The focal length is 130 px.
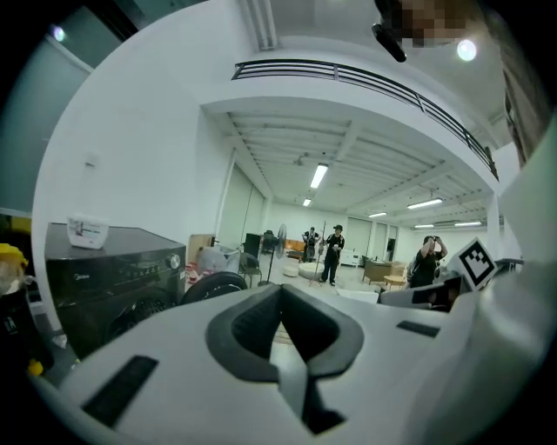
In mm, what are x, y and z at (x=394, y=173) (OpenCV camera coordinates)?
(2455, -1022, 2161)

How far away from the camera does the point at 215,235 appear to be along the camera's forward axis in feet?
7.067

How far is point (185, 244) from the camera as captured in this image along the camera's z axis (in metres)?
1.531

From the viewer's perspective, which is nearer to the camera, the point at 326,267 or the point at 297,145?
the point at 297,145

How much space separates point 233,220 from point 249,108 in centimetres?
242.9

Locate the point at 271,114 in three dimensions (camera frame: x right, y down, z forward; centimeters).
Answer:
(-11.1, -155.0, 158.4)

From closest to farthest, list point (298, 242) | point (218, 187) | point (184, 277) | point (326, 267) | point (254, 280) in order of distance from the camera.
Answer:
point (184, 277) → point (218, 187) → point (254, 280) → point (326, 267) → point (298, 242)

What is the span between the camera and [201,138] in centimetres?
141.5

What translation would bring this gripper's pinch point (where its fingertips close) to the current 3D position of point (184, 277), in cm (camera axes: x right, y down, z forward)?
(-49.1, 23.5, 44.6)

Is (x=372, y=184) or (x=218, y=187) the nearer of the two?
(x=218, y=187)

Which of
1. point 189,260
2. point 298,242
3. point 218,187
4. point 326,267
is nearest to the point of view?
point 189,260

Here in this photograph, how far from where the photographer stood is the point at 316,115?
1.244m

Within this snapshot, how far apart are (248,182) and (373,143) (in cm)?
310.7

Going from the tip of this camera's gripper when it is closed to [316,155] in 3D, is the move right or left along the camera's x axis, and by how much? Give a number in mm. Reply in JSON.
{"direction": "right", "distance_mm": 737}

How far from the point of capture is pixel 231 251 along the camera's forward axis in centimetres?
201.4

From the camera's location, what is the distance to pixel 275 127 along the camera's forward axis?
1.853 m

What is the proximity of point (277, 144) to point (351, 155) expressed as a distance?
1.409 m

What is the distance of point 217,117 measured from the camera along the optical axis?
1501mm

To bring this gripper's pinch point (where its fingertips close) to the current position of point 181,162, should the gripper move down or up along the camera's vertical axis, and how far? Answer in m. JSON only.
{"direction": "up", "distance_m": 0.724}

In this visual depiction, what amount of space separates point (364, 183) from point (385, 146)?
1589 mm

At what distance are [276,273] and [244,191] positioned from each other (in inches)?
96.21

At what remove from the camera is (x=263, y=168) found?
3.467 meters

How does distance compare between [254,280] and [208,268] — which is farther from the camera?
[254,280]

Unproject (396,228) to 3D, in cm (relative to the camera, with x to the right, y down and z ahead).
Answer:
(472.1, 27.3, 424.2)

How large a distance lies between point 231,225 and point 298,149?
226.1 centimetres

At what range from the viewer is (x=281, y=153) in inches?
102.37

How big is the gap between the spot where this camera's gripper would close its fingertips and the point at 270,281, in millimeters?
3178
